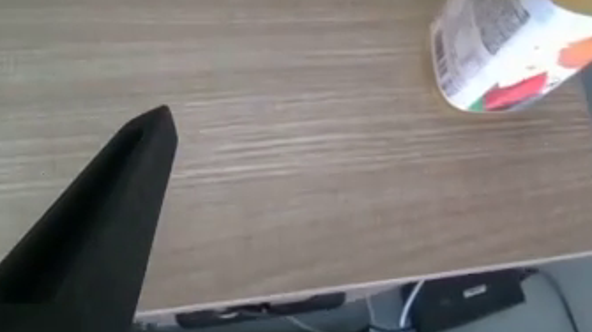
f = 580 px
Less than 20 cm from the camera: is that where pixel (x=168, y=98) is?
no
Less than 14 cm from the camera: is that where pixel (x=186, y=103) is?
no
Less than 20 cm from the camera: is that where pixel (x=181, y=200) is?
no
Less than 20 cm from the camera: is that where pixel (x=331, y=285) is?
no
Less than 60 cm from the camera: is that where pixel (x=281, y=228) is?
yes
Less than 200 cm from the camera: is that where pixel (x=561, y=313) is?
yes
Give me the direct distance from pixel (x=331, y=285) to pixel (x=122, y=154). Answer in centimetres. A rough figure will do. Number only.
21
